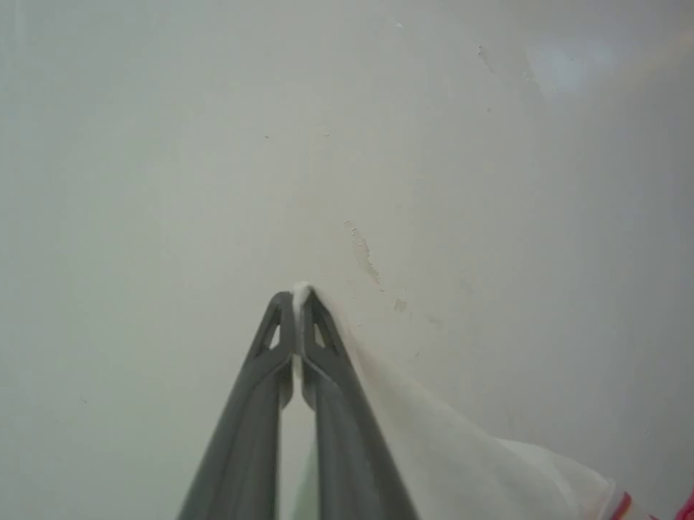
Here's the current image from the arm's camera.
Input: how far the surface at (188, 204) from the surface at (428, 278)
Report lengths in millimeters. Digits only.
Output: 301
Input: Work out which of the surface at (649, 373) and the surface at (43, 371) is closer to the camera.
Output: surface at (43, 371)
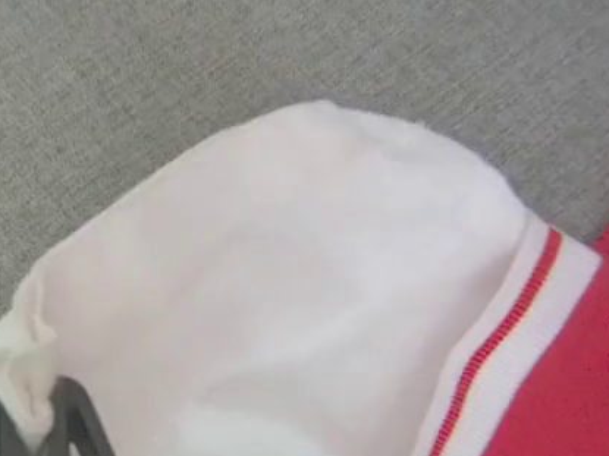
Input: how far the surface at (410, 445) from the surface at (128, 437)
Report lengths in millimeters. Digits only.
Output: 60
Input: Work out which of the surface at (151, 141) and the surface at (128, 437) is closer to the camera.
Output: surface at (128, 437)
